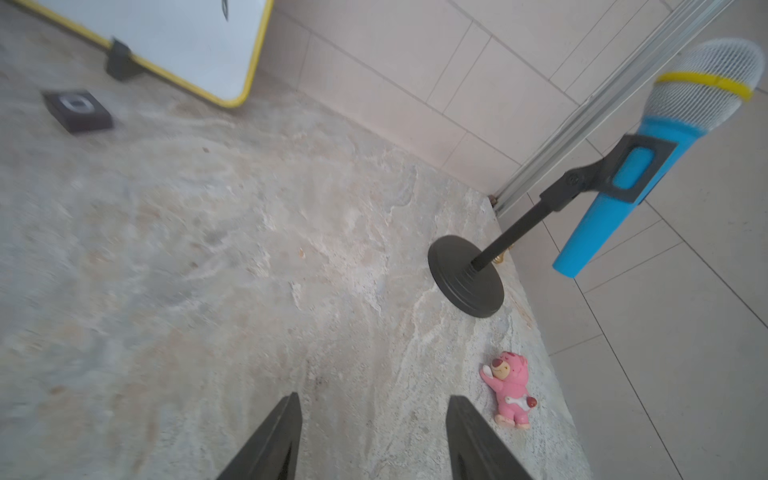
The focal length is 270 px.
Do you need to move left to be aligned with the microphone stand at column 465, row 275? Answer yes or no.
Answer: No
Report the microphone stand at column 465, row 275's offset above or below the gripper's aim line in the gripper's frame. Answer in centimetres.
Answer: Down: 8.9 centimetres
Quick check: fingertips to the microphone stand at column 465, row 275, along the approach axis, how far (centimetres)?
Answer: 23.5 centimetres
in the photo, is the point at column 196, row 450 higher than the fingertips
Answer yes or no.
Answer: No
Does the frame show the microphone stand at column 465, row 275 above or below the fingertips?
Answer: Above
